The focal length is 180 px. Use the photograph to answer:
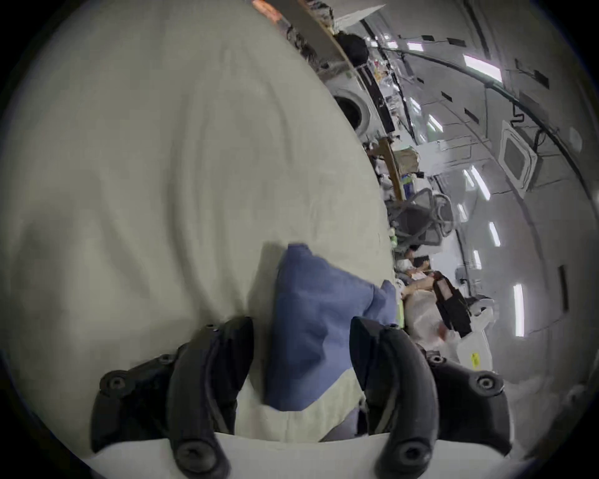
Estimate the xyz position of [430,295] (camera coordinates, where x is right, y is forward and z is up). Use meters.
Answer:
(1.016, 1.090, -0.431)

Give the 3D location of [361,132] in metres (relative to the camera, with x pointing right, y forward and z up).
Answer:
(0.472, 1.154, 0.834)

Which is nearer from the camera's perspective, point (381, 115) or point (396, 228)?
point (381, 115)

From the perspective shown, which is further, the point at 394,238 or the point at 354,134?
the point at 394,238

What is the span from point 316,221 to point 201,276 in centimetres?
14.2

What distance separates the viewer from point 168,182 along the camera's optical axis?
0.072 m

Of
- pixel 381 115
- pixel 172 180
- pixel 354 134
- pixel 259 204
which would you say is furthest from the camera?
pixel 381 115

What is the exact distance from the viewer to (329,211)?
0.237 metres

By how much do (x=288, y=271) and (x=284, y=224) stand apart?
0.138 ft

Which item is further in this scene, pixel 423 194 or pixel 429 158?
pixel 429 158

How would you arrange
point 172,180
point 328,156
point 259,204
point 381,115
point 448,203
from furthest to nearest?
1. point 448,203
2. point 381,115
3. point 328,156
4. point 259,204
5. point 172,180

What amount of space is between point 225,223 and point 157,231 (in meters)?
0.041

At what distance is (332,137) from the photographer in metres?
0.350

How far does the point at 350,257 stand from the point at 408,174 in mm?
1893

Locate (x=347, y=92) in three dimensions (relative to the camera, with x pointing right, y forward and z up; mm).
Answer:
(317, 888, 983)

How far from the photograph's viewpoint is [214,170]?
98mm

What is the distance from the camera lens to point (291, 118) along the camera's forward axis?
0.204 metres

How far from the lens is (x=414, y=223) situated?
4.310 feet

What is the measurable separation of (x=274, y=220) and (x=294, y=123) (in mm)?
156

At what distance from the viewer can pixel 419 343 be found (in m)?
1.002

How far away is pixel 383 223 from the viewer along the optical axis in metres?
0.778

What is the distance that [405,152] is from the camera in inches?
52.32

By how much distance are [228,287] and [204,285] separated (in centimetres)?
1.6
